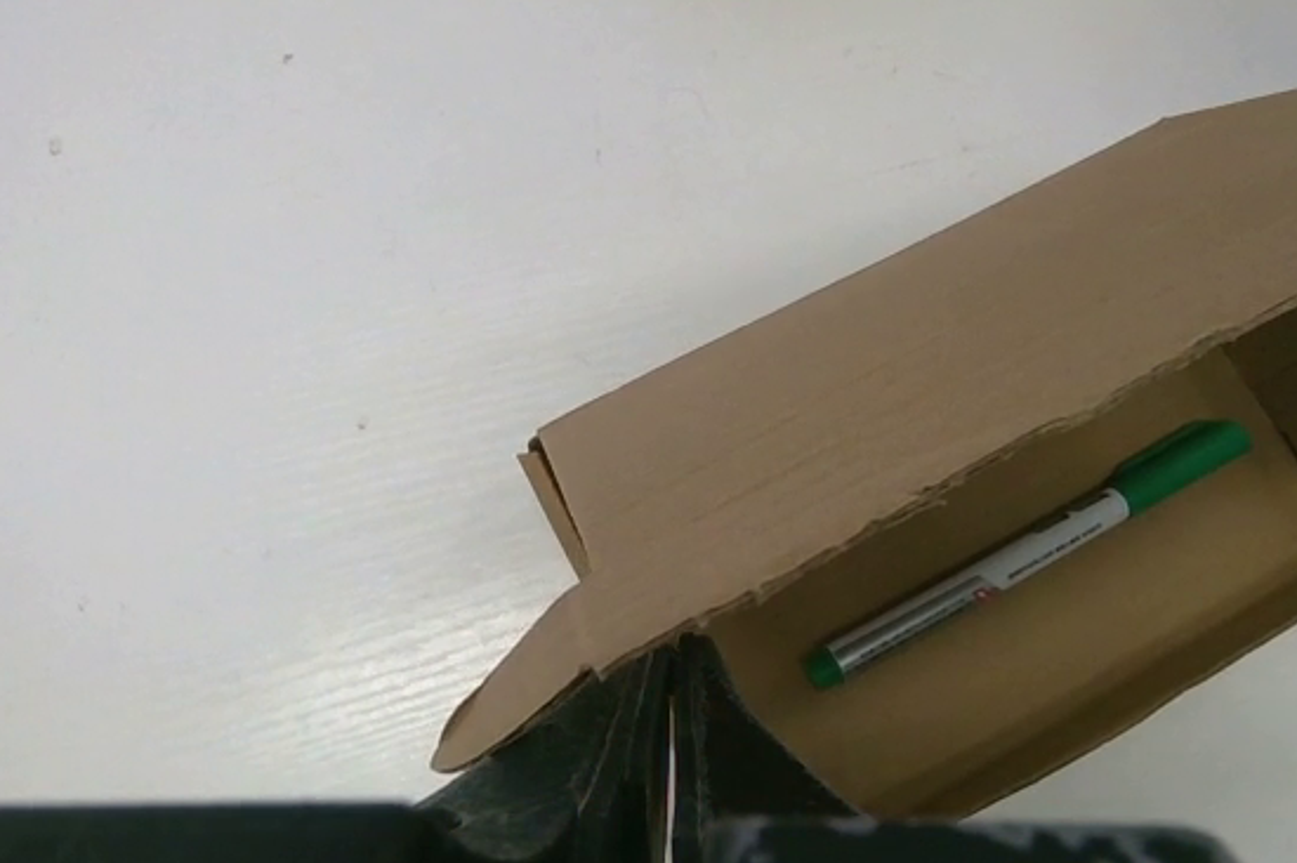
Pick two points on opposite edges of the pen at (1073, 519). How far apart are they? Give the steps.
True span ~ 14.1 cm
Endpoints: (807, 673), (1241, 424)
Span in pixels = sqrt((1241 - 807)**2 + (673 - 424)**2) = 500 px
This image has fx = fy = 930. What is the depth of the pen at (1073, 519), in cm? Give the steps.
Distance from the camera = focal length * true span / span in pixels = 930 * 14.1 / 500 = 26.2 cm
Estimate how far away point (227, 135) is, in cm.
28.3
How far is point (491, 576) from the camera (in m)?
0.26
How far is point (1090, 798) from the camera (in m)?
0.25
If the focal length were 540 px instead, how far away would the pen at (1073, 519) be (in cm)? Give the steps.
Distance from the camera = focal length * true span / span in pixels = 540 * 14.1 / 500 = 15.2 cm
